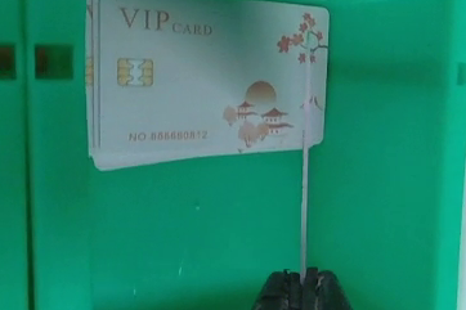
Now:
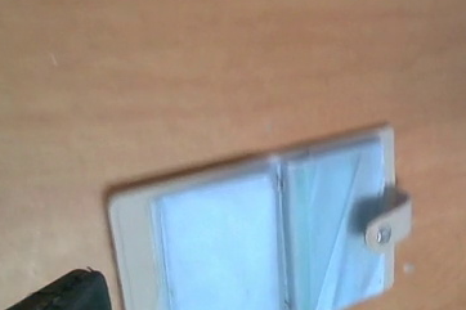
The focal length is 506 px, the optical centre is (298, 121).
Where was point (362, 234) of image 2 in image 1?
out of view
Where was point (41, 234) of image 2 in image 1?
out of view
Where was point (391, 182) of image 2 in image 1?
out of view
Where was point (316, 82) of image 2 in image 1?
out of view
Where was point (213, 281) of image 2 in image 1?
out of view
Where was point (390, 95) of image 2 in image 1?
out of view
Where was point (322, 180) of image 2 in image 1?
out of view
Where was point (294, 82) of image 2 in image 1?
out of view
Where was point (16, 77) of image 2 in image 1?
out of view
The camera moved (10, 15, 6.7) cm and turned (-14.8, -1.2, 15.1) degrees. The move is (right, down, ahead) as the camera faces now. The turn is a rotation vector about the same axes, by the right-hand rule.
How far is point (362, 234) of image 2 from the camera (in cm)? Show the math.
Same point in image 1: out of view, so can't triangulate
Depth by eye ≈ 28.4 cm
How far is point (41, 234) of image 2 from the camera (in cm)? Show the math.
Same point in image 1: out of view, so can't triangulate
Depth by eye ≈ 20.1 cm
